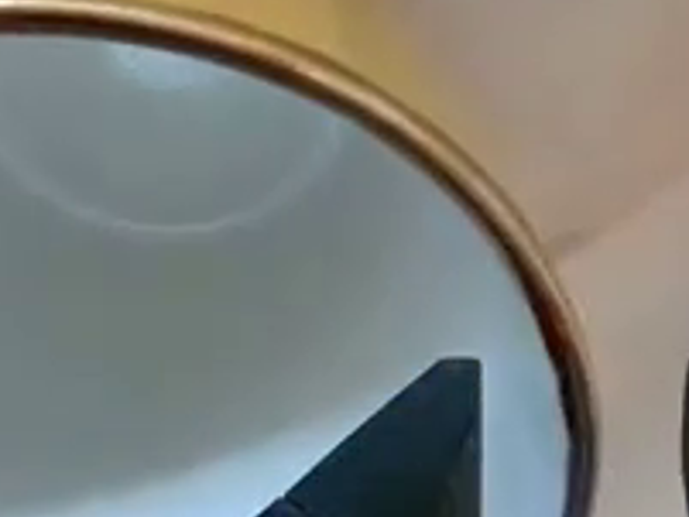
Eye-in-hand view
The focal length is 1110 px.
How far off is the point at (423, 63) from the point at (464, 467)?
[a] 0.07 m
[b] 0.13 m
[b] 0.13 m
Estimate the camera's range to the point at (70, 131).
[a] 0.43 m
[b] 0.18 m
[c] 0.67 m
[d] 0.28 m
[b] 0.18 m
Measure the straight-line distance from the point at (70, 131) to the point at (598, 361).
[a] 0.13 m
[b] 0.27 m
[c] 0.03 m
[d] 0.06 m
[a] 0.13 m
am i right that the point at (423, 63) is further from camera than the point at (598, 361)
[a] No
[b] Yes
[a] No
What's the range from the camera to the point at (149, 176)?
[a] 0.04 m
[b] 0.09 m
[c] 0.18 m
[c] 0.18 m
